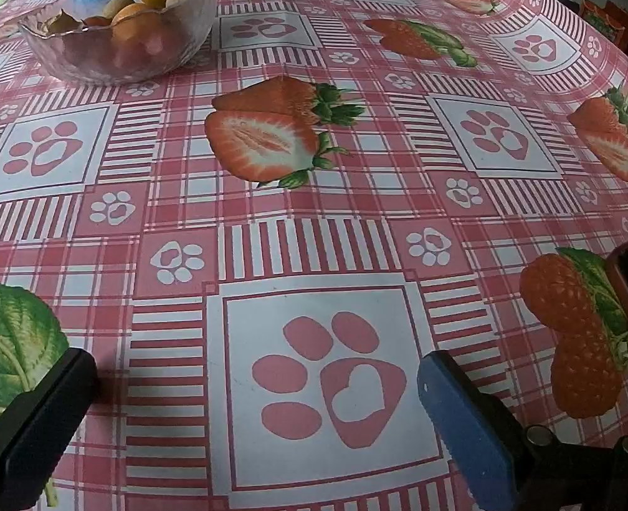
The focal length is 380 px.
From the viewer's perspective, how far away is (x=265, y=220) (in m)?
0.146

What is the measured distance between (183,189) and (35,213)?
2.72 inches

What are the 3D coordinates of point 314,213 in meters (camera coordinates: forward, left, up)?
(0.151, 0.000, 0.016)

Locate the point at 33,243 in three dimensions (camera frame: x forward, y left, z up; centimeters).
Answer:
(12.6, 11.3, 0.4)

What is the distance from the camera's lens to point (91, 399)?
95mm

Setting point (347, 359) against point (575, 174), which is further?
point (575, 174)

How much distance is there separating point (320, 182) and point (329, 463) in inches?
4.31

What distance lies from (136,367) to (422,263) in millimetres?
108

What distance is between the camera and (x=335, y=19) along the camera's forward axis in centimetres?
27.3

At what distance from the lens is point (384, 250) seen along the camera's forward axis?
0.145 meters

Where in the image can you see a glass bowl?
(121, 34)

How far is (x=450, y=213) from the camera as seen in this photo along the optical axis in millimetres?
162

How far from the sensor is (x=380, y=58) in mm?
237

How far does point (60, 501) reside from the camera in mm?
79

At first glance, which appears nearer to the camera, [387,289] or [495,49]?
[387,289]

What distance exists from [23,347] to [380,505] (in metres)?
0.127

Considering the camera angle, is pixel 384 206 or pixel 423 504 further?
pixel 384 206

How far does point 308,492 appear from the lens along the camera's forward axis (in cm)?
9.5
